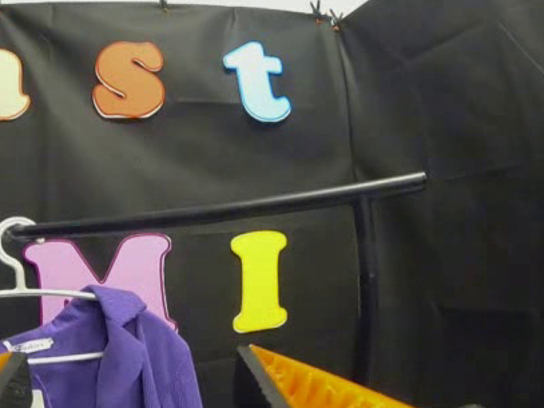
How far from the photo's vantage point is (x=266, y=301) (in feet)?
3.523

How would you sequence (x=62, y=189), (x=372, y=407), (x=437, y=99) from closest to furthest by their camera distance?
(x=372, y=407) < (x=62, y=189) < (x=437, y=99)

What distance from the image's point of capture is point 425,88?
3.829 ft

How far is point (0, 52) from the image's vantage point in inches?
34.27

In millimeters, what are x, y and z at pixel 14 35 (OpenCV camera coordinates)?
(-659, -510, 896)

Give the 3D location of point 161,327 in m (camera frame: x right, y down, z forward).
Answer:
(-0.124, 0.171, 0.488)

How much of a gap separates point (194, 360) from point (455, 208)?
2.539 ft

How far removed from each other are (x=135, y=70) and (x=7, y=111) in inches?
14.37

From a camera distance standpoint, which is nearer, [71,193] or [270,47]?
[71,193]

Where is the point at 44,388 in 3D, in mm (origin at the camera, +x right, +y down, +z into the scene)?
(-242, 259, 412)

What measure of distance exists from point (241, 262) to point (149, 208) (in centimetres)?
27.6

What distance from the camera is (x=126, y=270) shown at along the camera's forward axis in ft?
2.947

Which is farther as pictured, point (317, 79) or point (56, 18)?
point (317, 79)

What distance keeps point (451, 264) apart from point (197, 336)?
0.670m

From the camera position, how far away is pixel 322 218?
1201 millimetres

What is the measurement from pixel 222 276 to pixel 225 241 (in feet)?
0.317

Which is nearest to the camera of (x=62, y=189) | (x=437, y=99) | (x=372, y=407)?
(x=372, y=407)

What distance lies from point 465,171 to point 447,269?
0.279 meters

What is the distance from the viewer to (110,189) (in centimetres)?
94.1

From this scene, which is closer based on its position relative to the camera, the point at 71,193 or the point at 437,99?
the point at 71,193

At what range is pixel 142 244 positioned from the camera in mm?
929

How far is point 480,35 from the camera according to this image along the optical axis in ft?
3.359

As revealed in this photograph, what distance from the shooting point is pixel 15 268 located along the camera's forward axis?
1.306 ft
